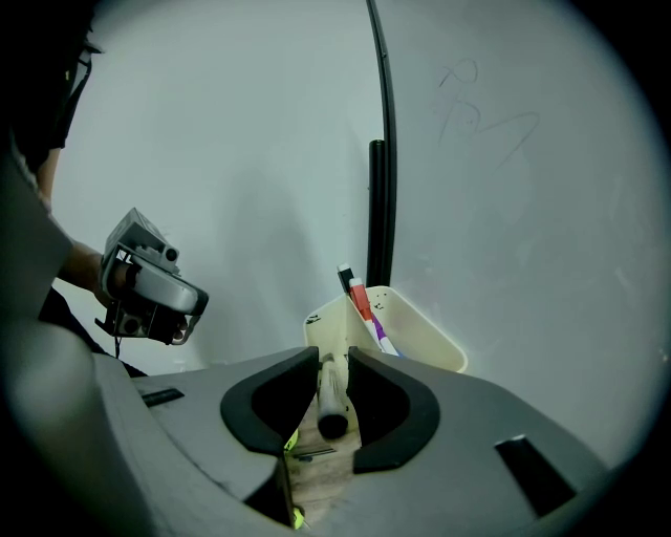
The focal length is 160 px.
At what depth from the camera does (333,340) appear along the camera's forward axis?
16.7 cm

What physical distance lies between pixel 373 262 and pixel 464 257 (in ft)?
0.380

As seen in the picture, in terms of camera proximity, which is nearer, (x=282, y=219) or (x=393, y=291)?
(x=393, y=291)

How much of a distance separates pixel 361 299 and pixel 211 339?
0.827 m

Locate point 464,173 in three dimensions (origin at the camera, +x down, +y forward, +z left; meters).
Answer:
(-0.060, 0.076, -0.082)

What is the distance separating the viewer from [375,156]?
0.157 meters

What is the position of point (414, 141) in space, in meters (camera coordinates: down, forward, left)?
(-0.112, 0.110, -0.070)

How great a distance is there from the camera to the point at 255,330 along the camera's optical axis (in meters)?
0.658

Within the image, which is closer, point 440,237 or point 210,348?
point 440,237

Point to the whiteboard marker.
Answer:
(330,404)

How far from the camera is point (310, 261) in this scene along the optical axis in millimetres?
622

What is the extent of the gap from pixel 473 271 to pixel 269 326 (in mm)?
754

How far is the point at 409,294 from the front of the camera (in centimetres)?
15.1

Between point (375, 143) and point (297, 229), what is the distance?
459 millimetres

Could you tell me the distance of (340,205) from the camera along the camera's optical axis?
0.579 meters

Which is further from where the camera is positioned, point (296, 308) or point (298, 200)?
point (296, 308)

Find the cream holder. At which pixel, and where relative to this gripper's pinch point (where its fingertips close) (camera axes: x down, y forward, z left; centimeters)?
(426, 341), offset (1.9, 2.7, -9.5)

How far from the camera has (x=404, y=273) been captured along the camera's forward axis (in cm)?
15.7

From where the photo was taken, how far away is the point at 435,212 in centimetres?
10.7
